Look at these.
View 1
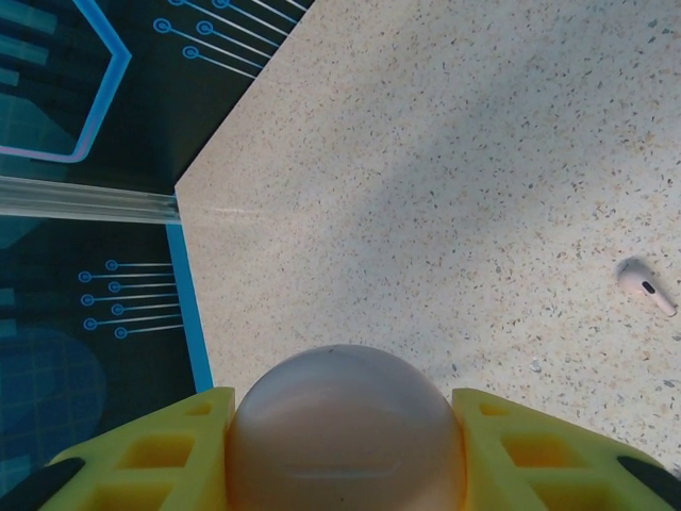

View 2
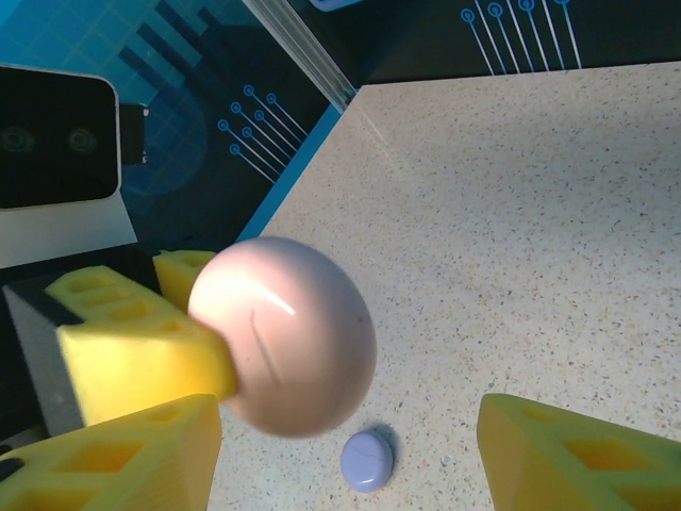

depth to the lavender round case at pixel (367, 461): 0.36 meters
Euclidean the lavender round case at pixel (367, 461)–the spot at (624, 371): 0.21 meters
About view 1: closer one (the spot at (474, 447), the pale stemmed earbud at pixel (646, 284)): the spot at (474, 447)
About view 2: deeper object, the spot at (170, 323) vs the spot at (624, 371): the spot at (624, 371)
